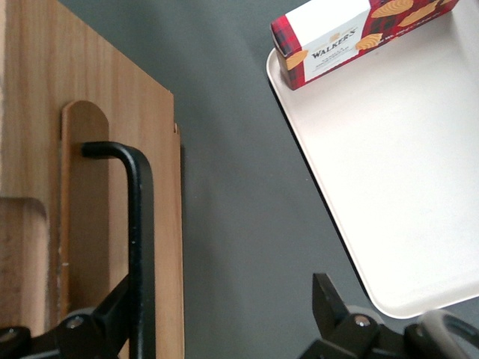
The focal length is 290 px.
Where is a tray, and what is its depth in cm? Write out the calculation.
Pixel: (385, 127)
Edge pixels: (376, 50), (444, 305)
Size in the image = sqrt((444 - 376)^2 + (305 - 50)^2) = 264 px
True size: about 32.4 cm
Distance from the camera = focal length * true size / size in the image = 290 * 32.4 / 264 = 35.6 cm
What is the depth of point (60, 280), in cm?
13.1
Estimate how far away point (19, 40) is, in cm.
12.8
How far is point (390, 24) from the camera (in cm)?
32.4
